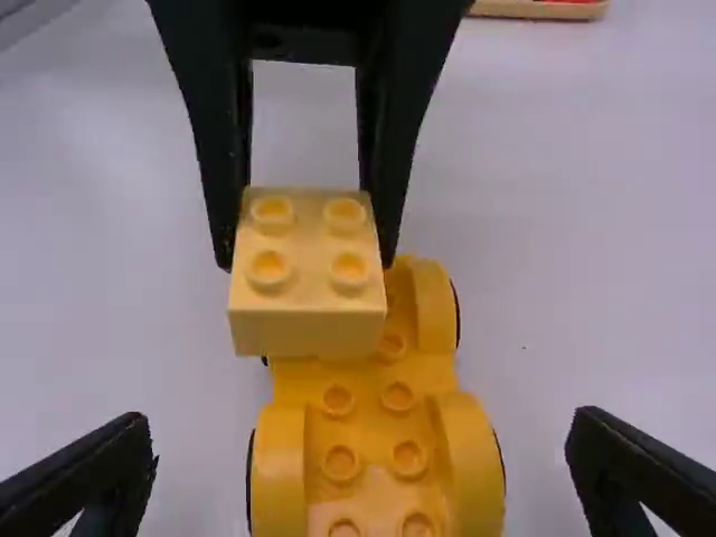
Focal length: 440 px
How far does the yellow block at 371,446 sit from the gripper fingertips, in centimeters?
1.1 centimeters.
